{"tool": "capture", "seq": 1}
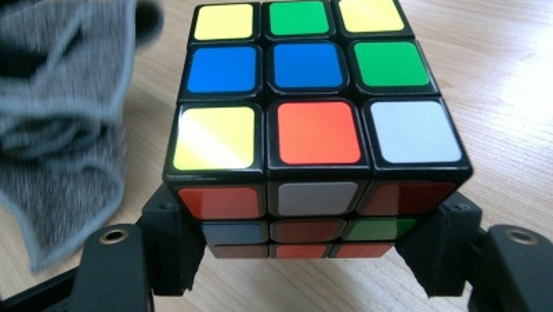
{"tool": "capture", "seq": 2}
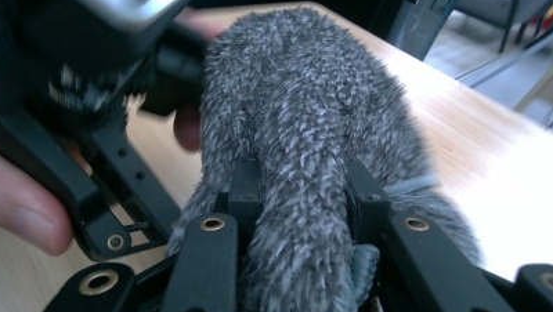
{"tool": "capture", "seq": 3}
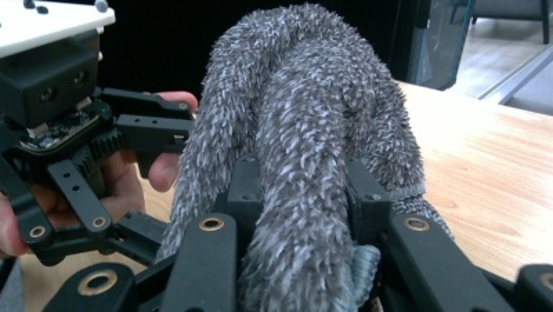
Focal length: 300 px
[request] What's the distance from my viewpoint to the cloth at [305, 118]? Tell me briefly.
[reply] Close to 3.2 inches.
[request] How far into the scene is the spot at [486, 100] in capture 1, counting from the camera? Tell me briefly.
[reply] 8.0 inches.
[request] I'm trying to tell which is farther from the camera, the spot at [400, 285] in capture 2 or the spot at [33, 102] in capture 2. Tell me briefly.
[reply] Probably the spot at [33, 102] in capture 2.
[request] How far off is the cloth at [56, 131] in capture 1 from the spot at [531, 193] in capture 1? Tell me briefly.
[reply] roughly 10.8 inches
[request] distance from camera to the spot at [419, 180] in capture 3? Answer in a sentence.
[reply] Its depth is about 4.3 inches.
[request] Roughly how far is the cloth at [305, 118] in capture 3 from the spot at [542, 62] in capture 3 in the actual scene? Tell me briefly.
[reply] About 73.9 inches.
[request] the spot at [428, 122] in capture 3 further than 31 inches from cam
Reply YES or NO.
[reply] NO
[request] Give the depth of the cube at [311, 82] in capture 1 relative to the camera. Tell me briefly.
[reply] 2.7 inches, roughly.
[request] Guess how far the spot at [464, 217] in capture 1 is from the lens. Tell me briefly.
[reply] Depth: 2.7 inches.
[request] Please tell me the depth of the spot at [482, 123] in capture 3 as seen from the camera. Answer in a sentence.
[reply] The spot at [482, 123] in capture 3 sits about 15.9 inches away.
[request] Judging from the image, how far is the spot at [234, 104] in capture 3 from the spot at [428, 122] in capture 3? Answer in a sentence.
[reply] I'd say 15.7 inches.
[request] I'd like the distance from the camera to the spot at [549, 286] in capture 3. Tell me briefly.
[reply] Approximately 2.1 inches.
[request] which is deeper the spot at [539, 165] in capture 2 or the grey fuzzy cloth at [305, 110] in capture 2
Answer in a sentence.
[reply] I'd go with the spot at [539, 165] in capture 2.
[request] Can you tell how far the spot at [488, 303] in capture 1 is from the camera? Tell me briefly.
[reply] Close to 2.5 inches.
